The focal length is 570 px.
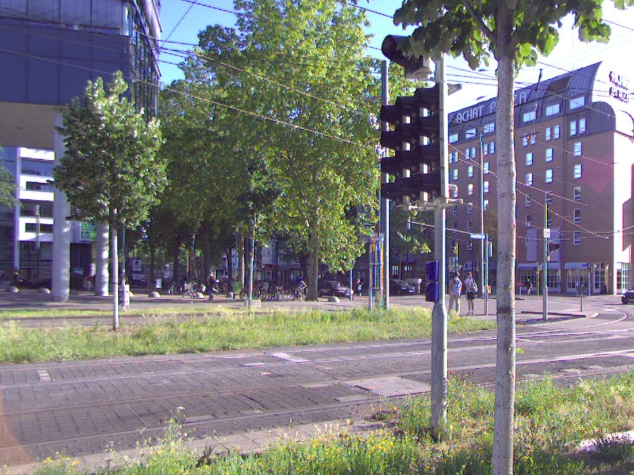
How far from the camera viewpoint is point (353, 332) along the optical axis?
1506 centimetres

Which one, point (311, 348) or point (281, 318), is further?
point (281, 318)

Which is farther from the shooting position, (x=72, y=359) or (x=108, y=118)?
(x=108, y=118)

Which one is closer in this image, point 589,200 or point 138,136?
point 138,136

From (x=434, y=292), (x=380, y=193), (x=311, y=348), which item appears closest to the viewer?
(x=434, y=292)

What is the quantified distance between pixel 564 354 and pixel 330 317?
895 cm

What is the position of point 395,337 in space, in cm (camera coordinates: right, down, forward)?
(205, 250, 1452)

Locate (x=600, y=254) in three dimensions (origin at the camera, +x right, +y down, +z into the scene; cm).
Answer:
(3481, 200, 6680)

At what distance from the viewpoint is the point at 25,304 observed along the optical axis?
82.8 feet

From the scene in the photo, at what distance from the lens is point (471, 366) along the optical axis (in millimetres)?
9743

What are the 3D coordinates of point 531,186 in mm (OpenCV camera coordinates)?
(29765, -6866, 76421)

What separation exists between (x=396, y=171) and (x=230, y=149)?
93.3 feet

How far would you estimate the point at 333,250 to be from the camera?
1607 inches

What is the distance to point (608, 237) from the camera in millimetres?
65974

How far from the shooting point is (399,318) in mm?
18436

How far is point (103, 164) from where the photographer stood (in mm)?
14656

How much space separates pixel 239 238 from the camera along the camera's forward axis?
4938 cm

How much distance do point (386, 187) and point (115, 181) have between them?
11.1 m

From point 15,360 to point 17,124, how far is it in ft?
96.9

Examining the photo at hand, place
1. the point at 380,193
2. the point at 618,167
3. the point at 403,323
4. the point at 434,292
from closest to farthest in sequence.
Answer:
the point at 434,292
the point at 380,193
the point at 403,323
the point at 618,167

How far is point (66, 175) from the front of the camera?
1543cm

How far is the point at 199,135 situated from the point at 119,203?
71.2 ft

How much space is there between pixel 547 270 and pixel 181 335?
6921 centimetres
